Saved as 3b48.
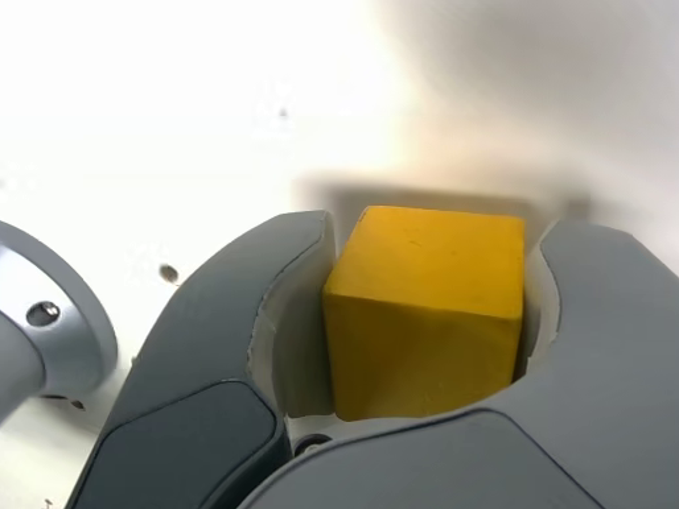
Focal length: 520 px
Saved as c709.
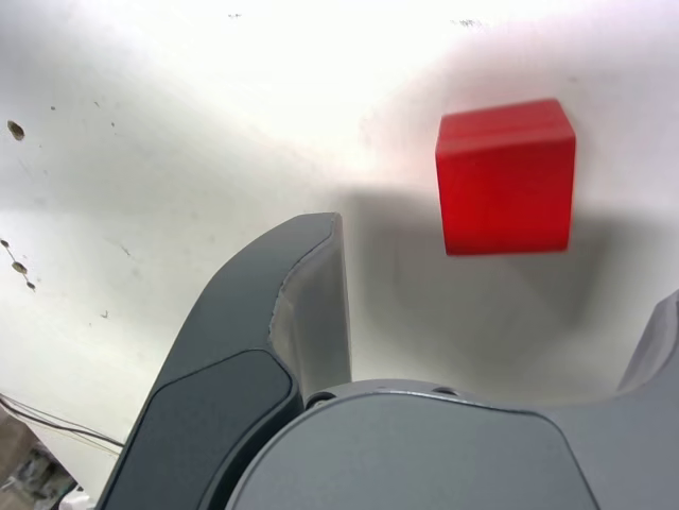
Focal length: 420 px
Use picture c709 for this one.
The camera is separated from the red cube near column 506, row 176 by 5.1 in.
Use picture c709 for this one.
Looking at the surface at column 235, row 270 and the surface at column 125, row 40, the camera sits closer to the surface at column 235, row 270.
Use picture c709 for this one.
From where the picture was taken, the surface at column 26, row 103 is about 8.2 in away.
